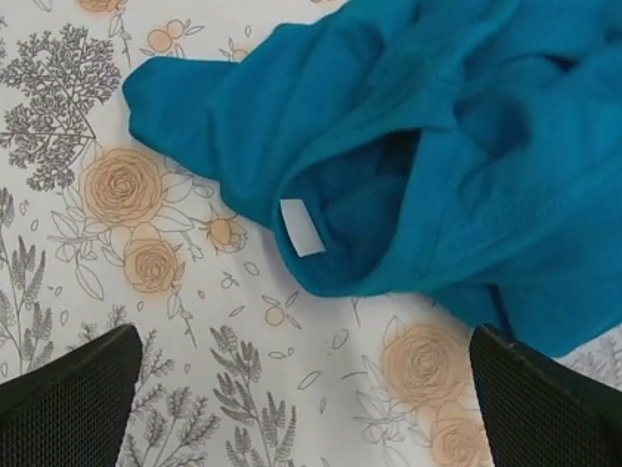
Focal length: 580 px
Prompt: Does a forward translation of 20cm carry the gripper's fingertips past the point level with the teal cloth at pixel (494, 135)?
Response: Yes

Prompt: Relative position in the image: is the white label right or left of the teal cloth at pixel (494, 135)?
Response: Left

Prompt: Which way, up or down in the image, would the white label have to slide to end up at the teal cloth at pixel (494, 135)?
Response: Up

